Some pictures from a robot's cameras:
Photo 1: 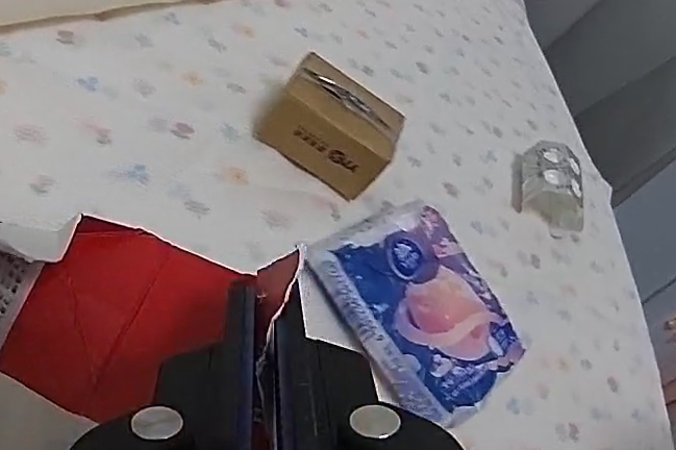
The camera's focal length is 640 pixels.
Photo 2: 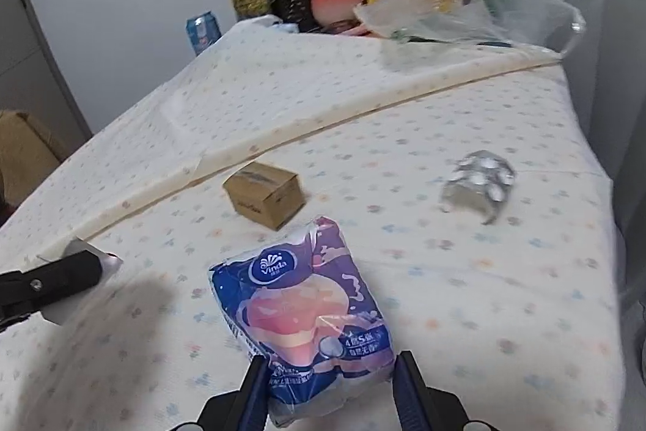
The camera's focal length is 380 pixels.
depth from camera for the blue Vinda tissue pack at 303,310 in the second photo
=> about 12.8 cm
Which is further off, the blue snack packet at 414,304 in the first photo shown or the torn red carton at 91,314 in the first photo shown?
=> the blue snack packet
